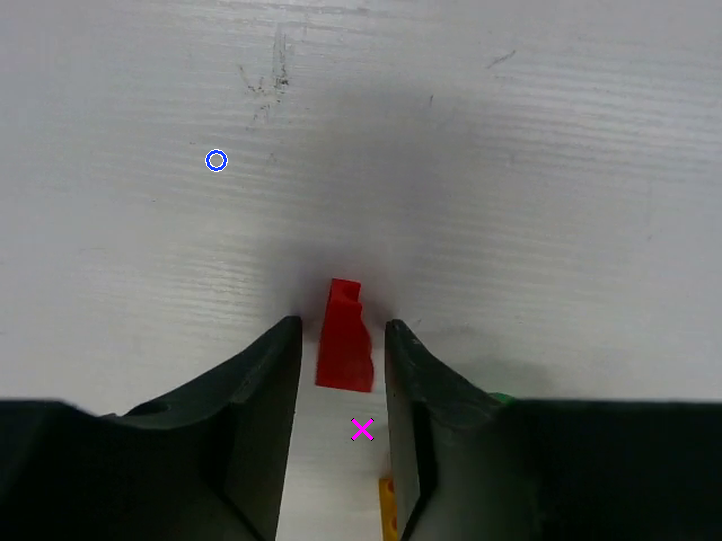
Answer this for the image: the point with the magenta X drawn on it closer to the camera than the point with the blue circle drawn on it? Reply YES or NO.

NO

